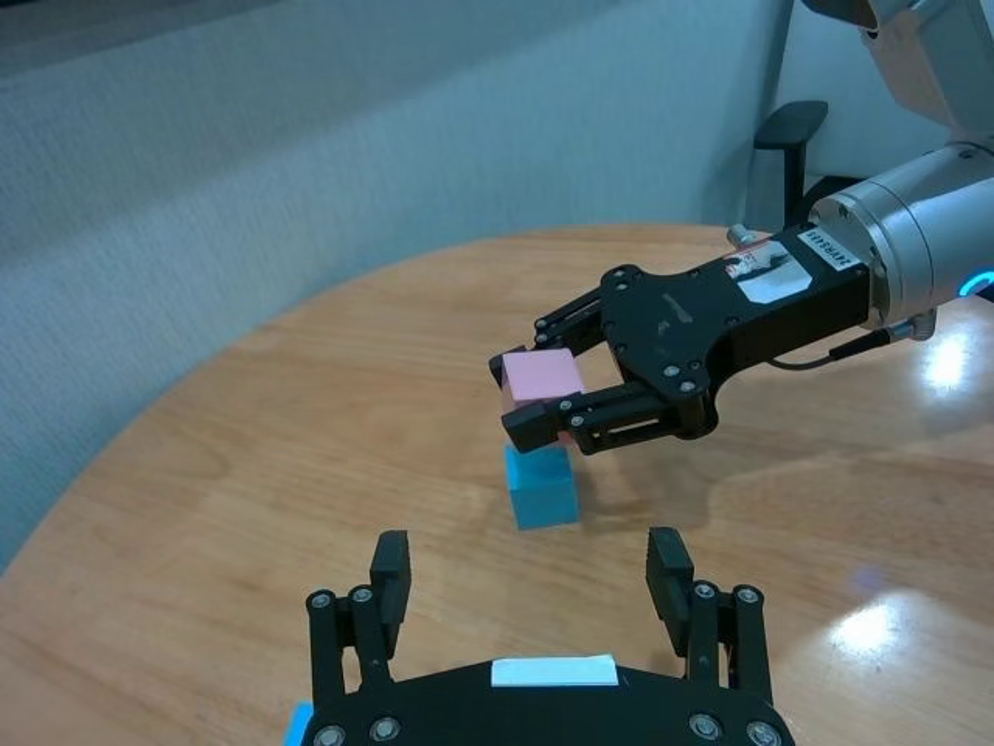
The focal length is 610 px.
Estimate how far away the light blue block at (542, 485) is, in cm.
27.5
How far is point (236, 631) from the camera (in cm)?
27.7
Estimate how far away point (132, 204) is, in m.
0.400
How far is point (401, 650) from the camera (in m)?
0.256
